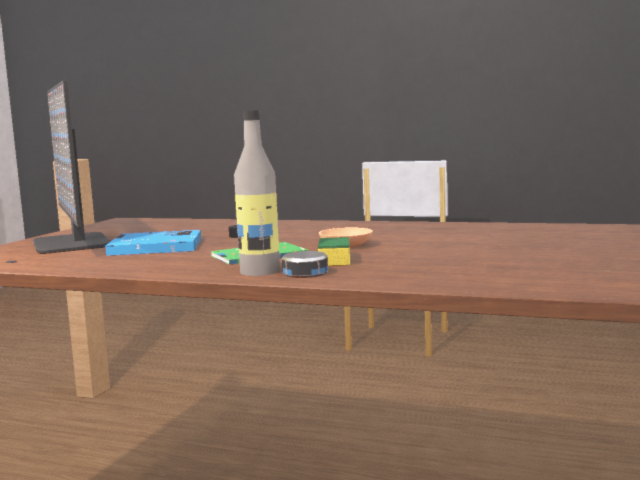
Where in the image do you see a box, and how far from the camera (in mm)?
(154, 242), 1654 mm

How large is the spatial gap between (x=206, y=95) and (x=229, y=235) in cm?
304.0

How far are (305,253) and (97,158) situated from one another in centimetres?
400.4

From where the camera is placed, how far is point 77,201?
5.185 ft

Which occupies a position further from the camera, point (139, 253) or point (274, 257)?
point (139, 253)

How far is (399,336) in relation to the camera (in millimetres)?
3649

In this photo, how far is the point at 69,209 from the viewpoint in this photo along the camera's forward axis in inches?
67.90

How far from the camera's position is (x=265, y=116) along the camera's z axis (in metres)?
4.570

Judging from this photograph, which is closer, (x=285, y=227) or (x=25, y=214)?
(x=285, y=227)

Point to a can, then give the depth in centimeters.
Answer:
(305, 264), 132.6 centimeters

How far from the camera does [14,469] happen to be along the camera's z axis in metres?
2.406

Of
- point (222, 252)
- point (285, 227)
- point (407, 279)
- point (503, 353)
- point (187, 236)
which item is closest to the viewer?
point (407, 279)

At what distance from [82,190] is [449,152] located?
7.044ft

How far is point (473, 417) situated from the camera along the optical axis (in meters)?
2.656

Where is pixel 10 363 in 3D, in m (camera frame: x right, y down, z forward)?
(-1.460, 0.583, 3.491)

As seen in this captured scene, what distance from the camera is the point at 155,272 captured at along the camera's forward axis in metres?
1.440

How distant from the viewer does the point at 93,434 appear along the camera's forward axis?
104.37 inches

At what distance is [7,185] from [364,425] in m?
3.654

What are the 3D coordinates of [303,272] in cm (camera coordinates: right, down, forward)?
(-3.0, 5.8, 132.9)
